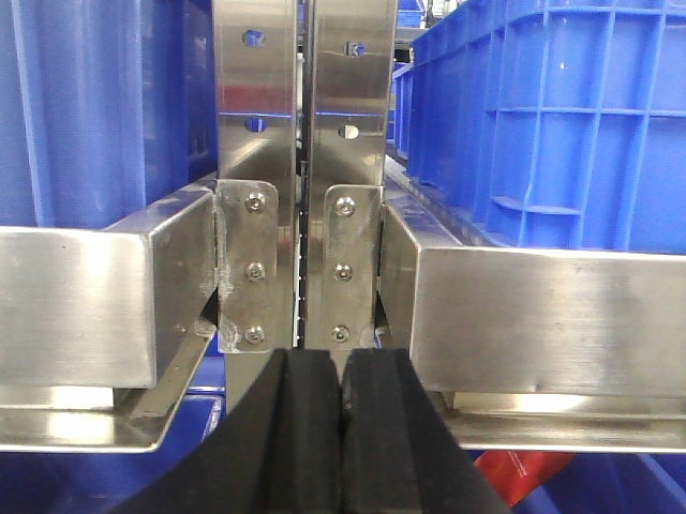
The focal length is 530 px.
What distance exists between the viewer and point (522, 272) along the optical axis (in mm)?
241

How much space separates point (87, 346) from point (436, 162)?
14.75 inches

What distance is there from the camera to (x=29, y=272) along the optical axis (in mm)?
220

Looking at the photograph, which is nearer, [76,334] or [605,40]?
[76,334]

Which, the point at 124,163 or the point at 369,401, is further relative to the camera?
the point at 124,163

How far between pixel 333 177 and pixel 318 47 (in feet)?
0.263

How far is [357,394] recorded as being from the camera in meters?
0.093

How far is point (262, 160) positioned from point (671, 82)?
0.743 ft

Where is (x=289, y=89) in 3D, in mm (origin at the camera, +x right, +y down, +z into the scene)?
(-26, -88, 320)

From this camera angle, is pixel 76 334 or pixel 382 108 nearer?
pixel 76 334

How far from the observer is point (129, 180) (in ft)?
0.921

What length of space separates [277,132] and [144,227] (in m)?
0.124

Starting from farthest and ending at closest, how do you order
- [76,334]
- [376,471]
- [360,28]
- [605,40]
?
[360,28] > [605,40] > [76,334] > [376,471]

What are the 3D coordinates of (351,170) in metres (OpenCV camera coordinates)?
(0.012, -0.042, 0.344)

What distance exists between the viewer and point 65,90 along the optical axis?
0.812 ft

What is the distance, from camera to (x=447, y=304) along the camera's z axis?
238 millimetres

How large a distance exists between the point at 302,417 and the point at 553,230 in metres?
0.231

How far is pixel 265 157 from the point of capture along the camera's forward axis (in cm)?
33.3

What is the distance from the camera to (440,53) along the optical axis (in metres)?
0.479

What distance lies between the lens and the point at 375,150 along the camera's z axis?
34.1 cm

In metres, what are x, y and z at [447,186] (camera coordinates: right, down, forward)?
(0.099, -0.041, 0.457)

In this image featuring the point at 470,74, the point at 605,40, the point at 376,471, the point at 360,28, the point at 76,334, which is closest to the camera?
the point at 376,471

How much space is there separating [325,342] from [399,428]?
0.297 m
